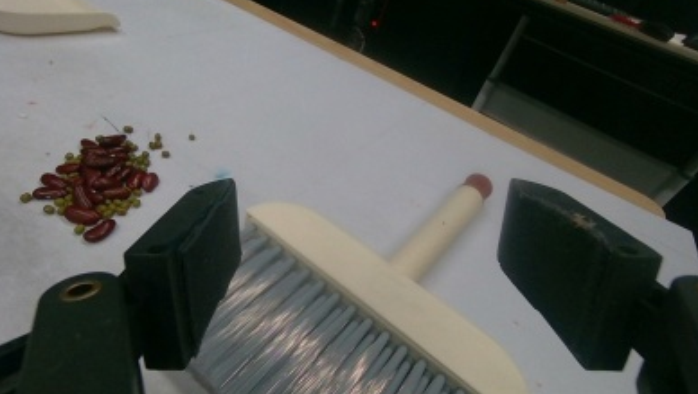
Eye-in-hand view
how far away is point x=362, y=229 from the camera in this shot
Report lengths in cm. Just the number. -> 25.5
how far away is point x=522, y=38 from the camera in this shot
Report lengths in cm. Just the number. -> 149.6
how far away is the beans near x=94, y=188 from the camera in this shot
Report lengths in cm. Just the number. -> 21.2
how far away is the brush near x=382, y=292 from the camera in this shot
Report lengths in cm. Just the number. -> 20.3
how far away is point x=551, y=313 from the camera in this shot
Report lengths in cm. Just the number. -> 8.2
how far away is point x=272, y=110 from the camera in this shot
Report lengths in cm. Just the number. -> 33.7
